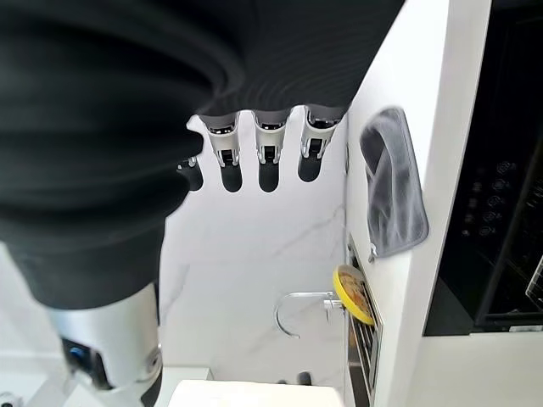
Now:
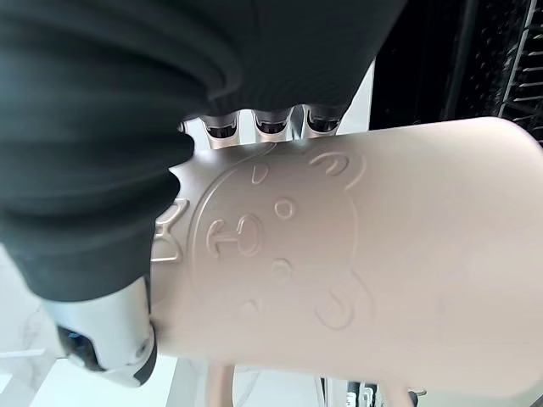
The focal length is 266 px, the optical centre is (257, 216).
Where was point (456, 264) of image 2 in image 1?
out of view
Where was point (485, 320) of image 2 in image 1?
out of view
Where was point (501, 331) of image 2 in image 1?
out of view
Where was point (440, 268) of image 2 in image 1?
out of view
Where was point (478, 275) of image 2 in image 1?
out of view
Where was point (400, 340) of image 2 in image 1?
out of view
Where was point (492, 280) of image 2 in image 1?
out of view
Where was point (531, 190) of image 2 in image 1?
out of view
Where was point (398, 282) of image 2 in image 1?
out of view
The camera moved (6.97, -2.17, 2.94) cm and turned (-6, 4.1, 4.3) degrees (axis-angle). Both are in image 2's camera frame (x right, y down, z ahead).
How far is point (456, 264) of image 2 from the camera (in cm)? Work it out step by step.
Same point in image 1: out of view, so can't triangulate
Depth ≈ 7.1 cm
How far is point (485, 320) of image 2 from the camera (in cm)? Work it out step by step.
Same point in image 1: out of view, so can't triangulate
Depth ≈ 6.8 cm
